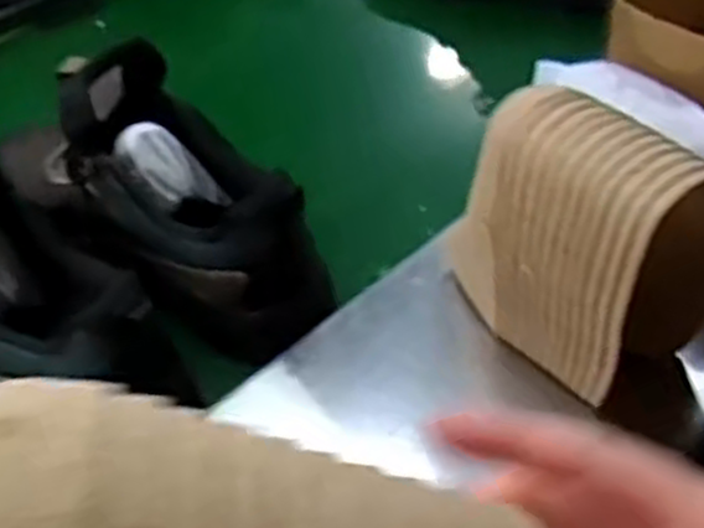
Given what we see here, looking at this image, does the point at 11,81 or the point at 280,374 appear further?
the point at 11,81

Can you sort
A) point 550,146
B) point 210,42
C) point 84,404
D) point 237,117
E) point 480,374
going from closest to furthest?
point 84,404, point 550,146, point 480,374, point 237,117, point 210,42

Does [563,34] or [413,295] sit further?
[563,34]

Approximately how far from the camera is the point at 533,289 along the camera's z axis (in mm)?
563

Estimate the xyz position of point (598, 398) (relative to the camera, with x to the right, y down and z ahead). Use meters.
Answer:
(0.147, 0.080, 0.587)

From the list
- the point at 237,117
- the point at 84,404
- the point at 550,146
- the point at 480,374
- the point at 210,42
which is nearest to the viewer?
the point at 84,404

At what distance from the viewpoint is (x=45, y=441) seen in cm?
15.5

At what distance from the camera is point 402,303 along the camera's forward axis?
2.224 feet

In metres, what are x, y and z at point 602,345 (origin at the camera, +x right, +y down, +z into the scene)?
(0.139, 0.045, 0.544)

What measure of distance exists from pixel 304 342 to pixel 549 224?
0.210 metres

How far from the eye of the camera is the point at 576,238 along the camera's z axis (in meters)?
0.517

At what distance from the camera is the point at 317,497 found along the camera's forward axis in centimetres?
16.9

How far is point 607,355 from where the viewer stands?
0.546 meters

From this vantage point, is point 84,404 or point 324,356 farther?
point 324,356

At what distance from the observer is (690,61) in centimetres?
75.0

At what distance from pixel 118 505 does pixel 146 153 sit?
1.796 feet

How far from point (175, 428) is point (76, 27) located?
3.095ft

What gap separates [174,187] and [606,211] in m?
0.320

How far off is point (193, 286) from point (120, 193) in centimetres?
7.9

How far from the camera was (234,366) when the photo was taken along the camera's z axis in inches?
26.84

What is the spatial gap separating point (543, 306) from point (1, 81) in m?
0.672

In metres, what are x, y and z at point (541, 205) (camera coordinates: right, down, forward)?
(0.101, -0.032, 0.528)

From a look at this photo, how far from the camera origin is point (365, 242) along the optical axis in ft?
2.541
